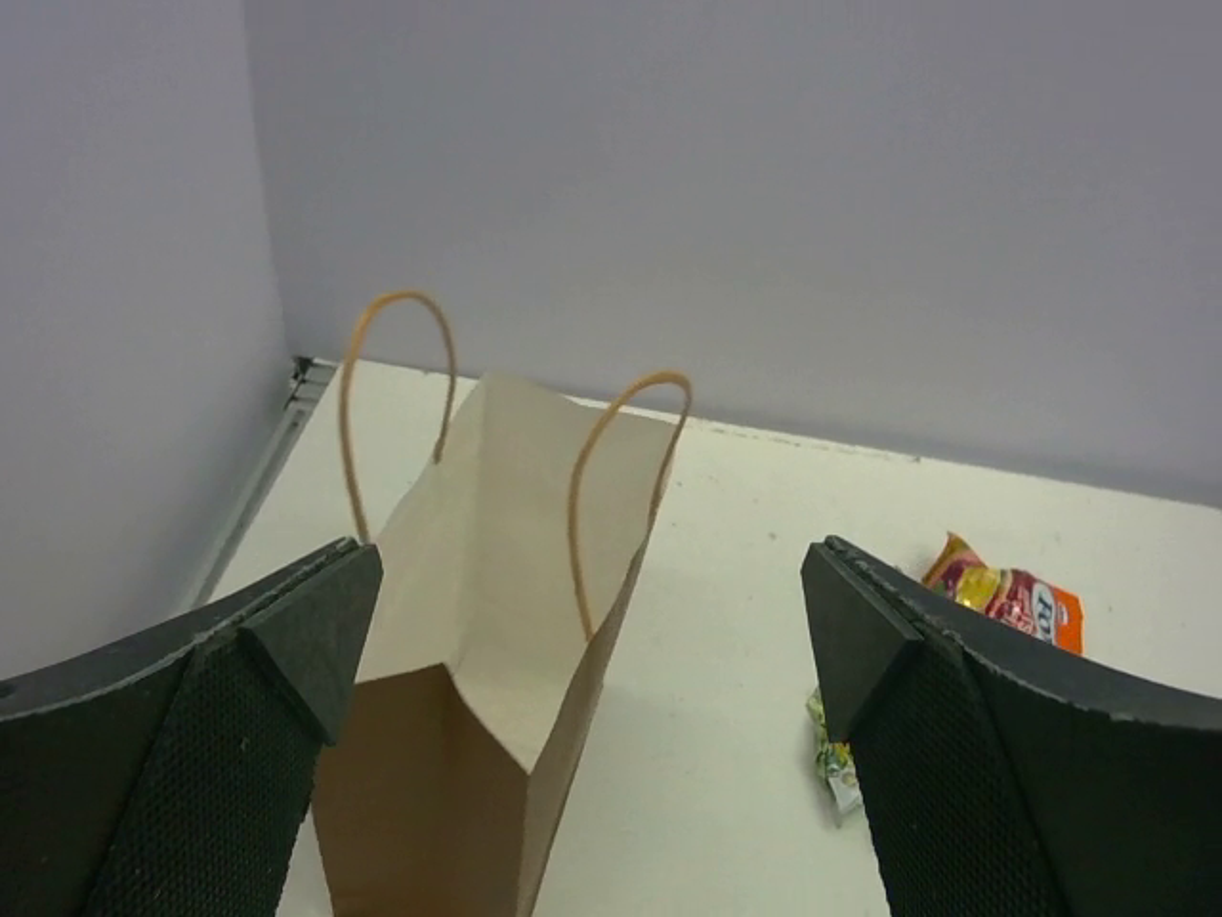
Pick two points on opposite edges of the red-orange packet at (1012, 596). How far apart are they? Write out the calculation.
True size: about 14.3 cm
Edges: (938, 559), (1082, 631)
Size in the image = sqrt((1082 - 938)^2 + (631 - 559)^2) = 161 px
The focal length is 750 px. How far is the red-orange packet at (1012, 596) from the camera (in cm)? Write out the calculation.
Depth = focal length * true size / size in the image = 750 * 14.3 / 161 = 66.6 cm
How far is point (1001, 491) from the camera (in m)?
0.835
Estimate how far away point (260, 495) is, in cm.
67.2
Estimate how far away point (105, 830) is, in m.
0.078
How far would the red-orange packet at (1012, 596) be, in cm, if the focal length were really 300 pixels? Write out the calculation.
Depth = focal length * true size / size in the image = 300 * 14.3 / 161 = 26.6 cm
